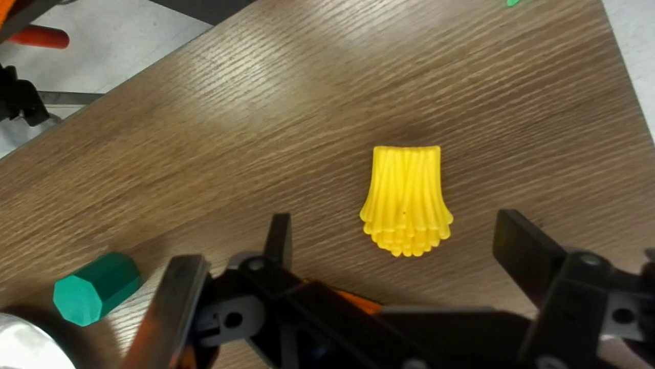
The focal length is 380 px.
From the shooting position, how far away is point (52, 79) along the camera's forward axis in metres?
1.026

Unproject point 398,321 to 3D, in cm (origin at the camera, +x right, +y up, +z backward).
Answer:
(1.6, -3.2, -8.9)

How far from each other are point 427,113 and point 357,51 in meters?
0.057

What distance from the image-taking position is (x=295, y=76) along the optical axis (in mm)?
239

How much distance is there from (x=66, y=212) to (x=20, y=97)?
0.458 feet

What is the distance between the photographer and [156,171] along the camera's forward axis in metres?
0.273

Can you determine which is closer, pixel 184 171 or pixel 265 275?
pixel 265 275

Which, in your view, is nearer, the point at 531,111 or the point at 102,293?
the point at 531,111

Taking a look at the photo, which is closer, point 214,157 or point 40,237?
point 214,157

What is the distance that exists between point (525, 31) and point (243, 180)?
0.196m

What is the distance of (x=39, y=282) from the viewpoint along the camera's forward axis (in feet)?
1.039

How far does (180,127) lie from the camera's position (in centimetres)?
26.2

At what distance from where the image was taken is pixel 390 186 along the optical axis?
0.743ft

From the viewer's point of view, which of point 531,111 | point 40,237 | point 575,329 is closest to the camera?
point 575,329

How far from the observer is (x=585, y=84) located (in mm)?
212

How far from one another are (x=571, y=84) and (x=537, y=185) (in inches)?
2.39

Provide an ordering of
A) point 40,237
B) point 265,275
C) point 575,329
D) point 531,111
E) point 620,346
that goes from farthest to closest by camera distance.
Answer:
point 40,237
point 620,346
point 531,111
point 265,275
point 575,329

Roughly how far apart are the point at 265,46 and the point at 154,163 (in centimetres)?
11.7

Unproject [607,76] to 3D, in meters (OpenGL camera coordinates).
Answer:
(0.155, 0.061, -0.209)

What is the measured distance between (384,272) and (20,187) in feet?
0.956

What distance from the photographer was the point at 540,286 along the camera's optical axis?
0.424 ft

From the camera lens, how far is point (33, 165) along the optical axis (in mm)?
291

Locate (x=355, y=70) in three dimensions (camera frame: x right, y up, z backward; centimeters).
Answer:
(1.6, 7.1, -23.2)
